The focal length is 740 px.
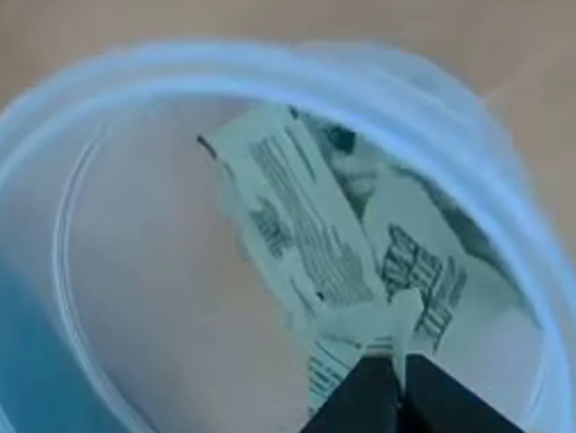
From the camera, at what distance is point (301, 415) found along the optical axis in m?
0.21

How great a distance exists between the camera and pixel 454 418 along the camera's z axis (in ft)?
0.27

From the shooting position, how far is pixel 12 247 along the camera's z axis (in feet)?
0.42

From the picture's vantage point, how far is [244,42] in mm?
180

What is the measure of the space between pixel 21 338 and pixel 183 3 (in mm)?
89

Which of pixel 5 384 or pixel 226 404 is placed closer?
pixel 5 384

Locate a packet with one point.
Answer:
[326, 251]

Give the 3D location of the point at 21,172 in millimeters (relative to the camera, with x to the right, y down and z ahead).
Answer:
(-40, -7, 112)

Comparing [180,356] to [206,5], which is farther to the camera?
[180,356]

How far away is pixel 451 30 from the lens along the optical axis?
6.50 inches

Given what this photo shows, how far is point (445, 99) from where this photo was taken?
0.17m

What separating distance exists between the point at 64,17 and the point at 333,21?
7.0 centimetres

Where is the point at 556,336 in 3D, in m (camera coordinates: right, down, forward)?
(0.034, 0.015, 0.091)

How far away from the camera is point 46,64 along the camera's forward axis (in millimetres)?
198

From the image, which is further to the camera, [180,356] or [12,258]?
[180,356]

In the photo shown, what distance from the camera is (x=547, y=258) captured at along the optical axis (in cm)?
8.8

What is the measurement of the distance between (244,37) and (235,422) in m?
0.11
